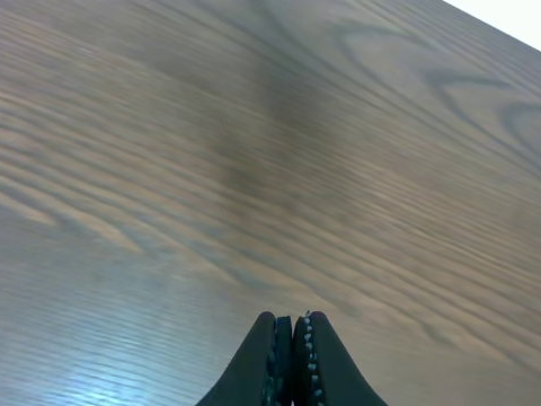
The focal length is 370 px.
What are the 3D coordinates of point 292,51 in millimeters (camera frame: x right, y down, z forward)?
(21, -140, 338)

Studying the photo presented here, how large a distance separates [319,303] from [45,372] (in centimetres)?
19.7

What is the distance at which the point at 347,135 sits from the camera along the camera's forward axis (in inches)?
13.09

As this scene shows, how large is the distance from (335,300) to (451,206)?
149 millimetres

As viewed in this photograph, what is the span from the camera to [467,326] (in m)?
0.320

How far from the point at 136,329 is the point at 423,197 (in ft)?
0.875

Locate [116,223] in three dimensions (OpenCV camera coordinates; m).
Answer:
(-0.113, 0.015, 0.278)

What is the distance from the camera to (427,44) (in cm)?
37.4

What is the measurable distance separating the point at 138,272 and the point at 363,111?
0.240 m

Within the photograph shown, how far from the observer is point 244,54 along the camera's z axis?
1.071 ft

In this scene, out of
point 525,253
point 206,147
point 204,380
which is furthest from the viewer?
point 525,253

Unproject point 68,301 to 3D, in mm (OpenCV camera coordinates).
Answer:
(-140, 69, 261)

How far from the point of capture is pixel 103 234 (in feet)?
0.901

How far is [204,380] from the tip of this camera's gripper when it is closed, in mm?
205

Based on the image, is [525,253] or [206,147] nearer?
[206,147]

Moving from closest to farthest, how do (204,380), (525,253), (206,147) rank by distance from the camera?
(204,380) → (206,147) → (525,253)

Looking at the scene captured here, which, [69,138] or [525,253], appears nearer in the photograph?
[69,138]

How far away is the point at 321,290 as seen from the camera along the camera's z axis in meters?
0.299

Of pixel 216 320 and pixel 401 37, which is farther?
pixel 401 37

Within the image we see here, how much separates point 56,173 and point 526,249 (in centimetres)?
42.6

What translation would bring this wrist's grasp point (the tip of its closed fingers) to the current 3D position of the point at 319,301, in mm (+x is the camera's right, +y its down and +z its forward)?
(35, 47, 202)

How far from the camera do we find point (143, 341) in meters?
0.266

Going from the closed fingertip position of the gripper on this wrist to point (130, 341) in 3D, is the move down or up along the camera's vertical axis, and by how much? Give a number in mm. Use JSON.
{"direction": "down", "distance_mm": 64}

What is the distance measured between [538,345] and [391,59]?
0.313 m

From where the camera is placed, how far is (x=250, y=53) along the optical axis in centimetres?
32.8

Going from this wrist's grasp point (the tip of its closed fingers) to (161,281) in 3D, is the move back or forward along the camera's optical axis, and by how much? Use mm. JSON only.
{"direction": "forward", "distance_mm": 181}

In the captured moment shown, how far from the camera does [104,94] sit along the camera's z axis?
0.967 ft
